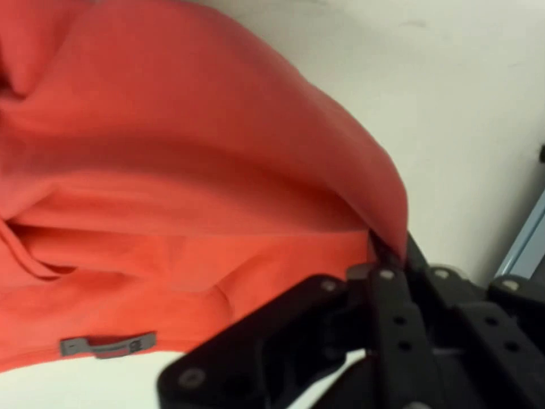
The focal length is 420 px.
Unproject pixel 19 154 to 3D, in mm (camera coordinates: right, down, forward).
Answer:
(-127, -25, 224)

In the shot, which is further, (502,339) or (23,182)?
(23,182)

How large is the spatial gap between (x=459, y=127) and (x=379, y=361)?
258mm

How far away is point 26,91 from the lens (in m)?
0.228

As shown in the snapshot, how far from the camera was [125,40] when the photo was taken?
0.672 ft

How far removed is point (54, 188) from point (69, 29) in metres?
0.081

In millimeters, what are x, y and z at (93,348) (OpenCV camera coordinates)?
(-131, 106, 321)

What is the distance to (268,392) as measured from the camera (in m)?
0.094

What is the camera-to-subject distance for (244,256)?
27.3 cm

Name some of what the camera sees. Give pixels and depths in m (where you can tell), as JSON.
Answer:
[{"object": "cloth", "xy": [183, 130]}, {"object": "small grey tag", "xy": [109, 346], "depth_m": 0.321}]

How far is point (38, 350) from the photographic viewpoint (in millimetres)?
325

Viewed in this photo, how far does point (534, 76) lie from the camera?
286 mm

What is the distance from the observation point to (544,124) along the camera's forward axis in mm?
303

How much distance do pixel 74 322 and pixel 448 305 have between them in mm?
286

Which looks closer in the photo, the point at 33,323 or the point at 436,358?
the point at 436,358

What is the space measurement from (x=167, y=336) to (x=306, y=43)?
24.0 centimetres

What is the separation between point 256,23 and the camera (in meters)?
0.252

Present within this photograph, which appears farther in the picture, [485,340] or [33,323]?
[33,323]
